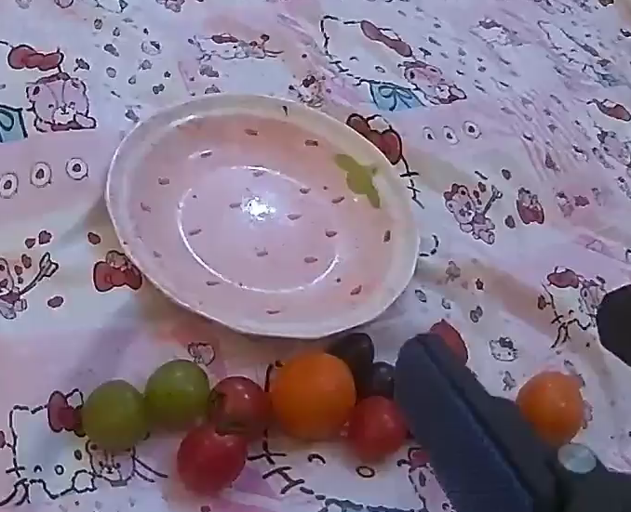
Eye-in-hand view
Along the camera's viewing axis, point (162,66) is 16.3 in out.
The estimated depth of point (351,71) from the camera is 18.8 in.
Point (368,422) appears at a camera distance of 10.8 in.
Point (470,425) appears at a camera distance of 3.6 in.
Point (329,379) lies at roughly 10.9 in from the camera.
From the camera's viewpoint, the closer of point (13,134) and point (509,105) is point (13,134).
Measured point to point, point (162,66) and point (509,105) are 12.2 in apart.
